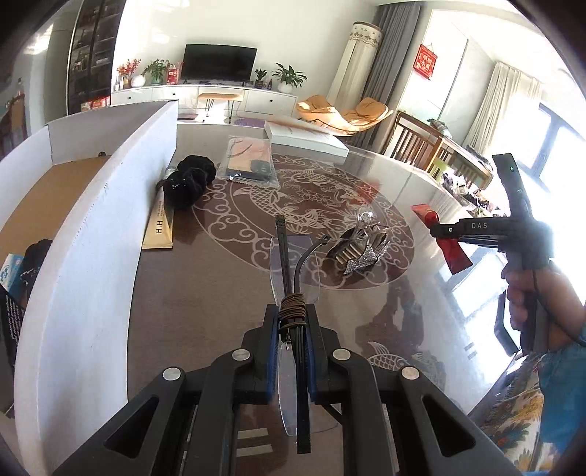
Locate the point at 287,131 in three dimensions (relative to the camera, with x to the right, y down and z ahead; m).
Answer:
(0.000, -0.304, 0.507)

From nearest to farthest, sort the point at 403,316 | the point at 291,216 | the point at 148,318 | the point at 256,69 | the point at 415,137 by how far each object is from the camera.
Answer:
the point at 148,318, the point at 403,316, the point at 291,216, the point at 415,137, the point at 256,69

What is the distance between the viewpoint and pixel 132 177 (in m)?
0.153

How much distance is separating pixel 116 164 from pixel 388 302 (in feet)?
0.950

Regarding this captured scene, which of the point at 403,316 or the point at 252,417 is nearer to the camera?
the point at 252,417

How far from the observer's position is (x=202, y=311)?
17.6 centimetres

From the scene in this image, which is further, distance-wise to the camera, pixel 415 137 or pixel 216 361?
pixel 415 137

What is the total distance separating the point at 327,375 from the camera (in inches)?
2.72

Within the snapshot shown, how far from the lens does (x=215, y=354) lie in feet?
0.506

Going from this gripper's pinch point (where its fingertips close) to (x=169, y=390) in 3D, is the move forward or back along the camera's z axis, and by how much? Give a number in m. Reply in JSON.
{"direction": "back", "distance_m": 0.075}

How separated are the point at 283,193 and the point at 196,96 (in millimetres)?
2721

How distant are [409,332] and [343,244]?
126mm

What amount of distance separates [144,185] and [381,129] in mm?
2809

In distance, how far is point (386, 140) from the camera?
225.7cm

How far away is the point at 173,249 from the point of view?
21.0cm

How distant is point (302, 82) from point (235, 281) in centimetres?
310.8

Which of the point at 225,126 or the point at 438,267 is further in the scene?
the point at 225,126

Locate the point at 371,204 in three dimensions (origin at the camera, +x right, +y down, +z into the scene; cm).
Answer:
(15.8, -9.2, 39.4)

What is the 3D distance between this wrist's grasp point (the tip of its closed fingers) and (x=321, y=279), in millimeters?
110

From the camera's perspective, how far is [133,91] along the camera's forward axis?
173.6cm

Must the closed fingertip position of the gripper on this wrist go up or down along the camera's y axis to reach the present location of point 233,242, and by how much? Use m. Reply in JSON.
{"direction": "up", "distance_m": 0.046}

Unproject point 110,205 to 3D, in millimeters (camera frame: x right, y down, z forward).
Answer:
(-117, -32, 113)

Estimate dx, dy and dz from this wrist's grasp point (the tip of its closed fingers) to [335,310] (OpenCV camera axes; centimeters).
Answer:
(4.7, 2.1, 8.1)

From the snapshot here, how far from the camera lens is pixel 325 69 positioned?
2214mm

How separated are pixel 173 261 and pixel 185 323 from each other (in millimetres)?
67

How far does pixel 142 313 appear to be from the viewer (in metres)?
0.156

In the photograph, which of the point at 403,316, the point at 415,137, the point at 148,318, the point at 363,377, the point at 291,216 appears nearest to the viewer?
the point at 363,377
